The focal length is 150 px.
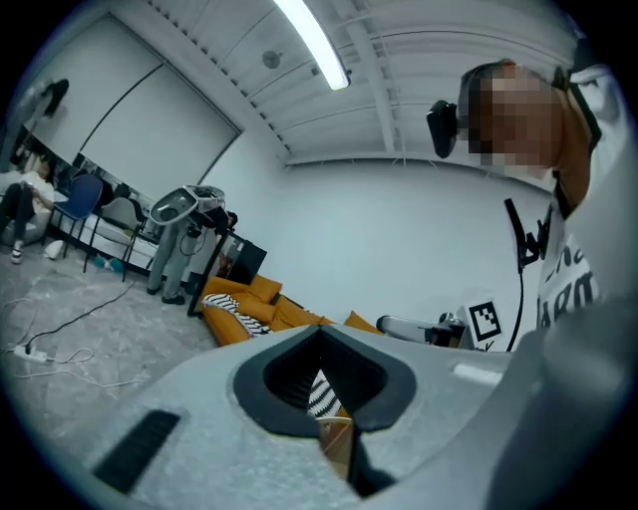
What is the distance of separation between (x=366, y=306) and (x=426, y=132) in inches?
83.57

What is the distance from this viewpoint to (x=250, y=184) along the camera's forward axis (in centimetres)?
242.6

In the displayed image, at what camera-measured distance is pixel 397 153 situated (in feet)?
5.28

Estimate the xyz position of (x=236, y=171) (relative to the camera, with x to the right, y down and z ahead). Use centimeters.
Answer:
(-138.4, -133.4, 215.3)

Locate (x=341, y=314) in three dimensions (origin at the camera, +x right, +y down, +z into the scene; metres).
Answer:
(0.211, 0.616, 1.409)

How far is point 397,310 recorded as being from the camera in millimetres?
1209

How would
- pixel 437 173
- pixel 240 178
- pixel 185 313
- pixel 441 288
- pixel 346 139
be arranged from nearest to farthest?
pixel 441 288, pixel 185 313, pixel 437 173, pixel 346 139, pixel 240 178

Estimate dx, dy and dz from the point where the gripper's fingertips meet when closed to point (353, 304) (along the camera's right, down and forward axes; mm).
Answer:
(317, 460, 1294)

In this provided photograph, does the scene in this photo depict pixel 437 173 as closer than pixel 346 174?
Yes

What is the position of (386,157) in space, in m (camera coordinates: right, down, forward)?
(0.895, -1.272, 1.749)

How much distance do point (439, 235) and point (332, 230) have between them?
1.19 metres

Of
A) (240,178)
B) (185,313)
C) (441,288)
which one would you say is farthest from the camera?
(240,178)

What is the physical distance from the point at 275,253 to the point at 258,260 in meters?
0.27

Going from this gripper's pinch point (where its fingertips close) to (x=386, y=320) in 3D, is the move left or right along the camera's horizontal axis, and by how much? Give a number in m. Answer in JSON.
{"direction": "right", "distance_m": 0.095}

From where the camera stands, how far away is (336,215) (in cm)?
190.1

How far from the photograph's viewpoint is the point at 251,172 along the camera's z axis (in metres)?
2.35

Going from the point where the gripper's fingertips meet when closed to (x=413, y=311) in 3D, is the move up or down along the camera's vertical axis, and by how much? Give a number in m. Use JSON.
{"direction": "down", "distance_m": 0.468}

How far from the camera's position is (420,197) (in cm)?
149.7

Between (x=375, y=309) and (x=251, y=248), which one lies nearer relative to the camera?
(x=375, y=309)

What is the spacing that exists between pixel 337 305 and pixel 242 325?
898 mm

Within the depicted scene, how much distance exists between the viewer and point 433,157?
1.40 metres

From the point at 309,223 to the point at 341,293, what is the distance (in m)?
1.05

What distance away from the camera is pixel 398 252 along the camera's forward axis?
140.9cm

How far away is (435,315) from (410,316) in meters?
0.22

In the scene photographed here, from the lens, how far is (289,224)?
2220 mm

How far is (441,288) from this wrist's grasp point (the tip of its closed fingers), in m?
1.49

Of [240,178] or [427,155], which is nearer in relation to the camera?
[427,155]
